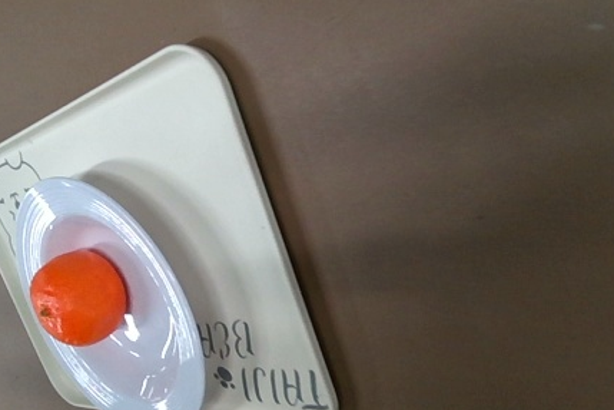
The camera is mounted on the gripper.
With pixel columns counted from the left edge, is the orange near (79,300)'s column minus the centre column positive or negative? negative
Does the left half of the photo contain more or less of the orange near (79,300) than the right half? more
